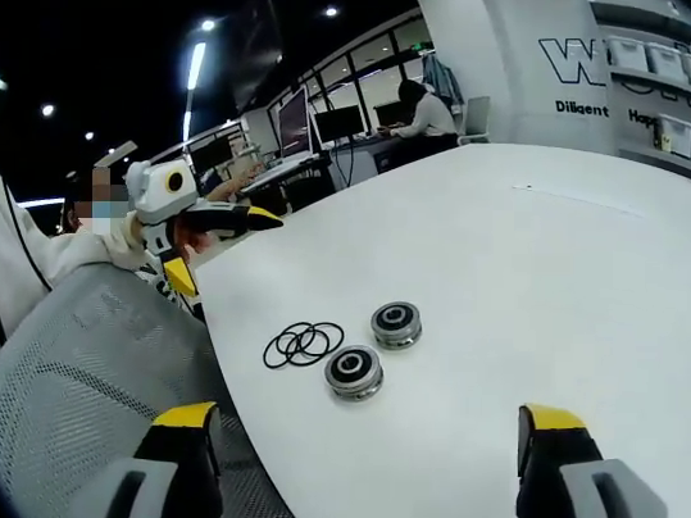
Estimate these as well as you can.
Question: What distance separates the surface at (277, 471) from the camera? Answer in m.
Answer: Close to 0.138 m.

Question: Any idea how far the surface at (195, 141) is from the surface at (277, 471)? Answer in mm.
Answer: It's about 5760 mm.

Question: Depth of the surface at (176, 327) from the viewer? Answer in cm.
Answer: 29.7 cm, roughly.

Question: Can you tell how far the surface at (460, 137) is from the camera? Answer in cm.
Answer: Roughly 194.9 cm.

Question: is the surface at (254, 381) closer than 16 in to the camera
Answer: yes

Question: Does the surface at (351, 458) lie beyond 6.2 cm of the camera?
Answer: yes

